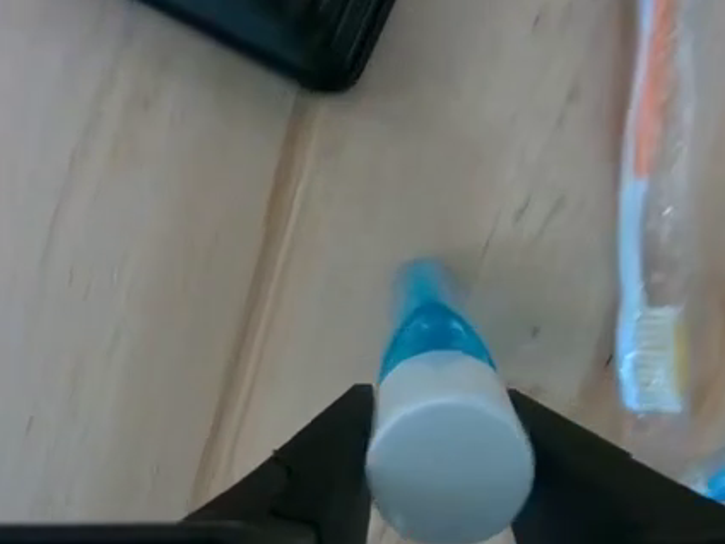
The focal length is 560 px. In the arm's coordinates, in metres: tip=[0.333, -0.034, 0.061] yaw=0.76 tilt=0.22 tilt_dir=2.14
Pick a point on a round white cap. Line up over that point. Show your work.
Round white cap: pixel (448, 461)
Going straight down, the gripper lands at: (435, 410)
Gap right in the image ≈ -0.004 m
Gap up in the image ≈ 0.005 m, after correcting for the viewing angle (in raw pixels, the point is below the landing spot)
Image right, in the arm's axes = (cos(yaw), sin(yaw)) = (cos(0.76), sin(0.76)) = (0.725, 0.689)
Image up, in the arm's axes = (-sin(yaw), cos(yaw)) = (-0.689, 0.725)
Move = gap right · image right + gap up · image up = -0.004 · (0.725, 0.689) + 0.005 · (-0.689, 0.725) = (-0.006, 0.001) m
Target = tip + move = (0.333, -0.034) + (-0.006, 0.001) = (0.327, -0.033) m
Length of the move = √((-0.006)² + 0.001²) = 0.006 m
Lined up before the move (within 0.02 m)? 0.006 < 0.02, so yes
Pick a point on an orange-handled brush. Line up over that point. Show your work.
Orange-handled brush: pixel (633, 226)
Going straight down, the gripper lands at: (435, 410)
Gap right in the image ≈ 0.057 m
Gap up in the image ≈ 0.037 m
Image right, in the arm's axes = (cos(yaw), sin(yaw)) = (cos(0.76), sin(0.76)) = (0.725, 0.689)
Image up, in the arm's axes = (-sin(yaw), cos(yaw)) = (-0.689, 0.725)
Move = gap right · image right + gap up · image up = 0.057 · (0.725, 0.689) + 0.037 · (-0.689, 0.725) = (0.016, 0.066) m
Target = tip + move = (0.333, -0.034) + (0.016, 0.066) = (0.349, 0.032) m
Length of the move = √(0.016² + 0.066²) = 0.068 m
Lined up before the move (within 0.02 m)? 0.068 ≥ 0.02, so no
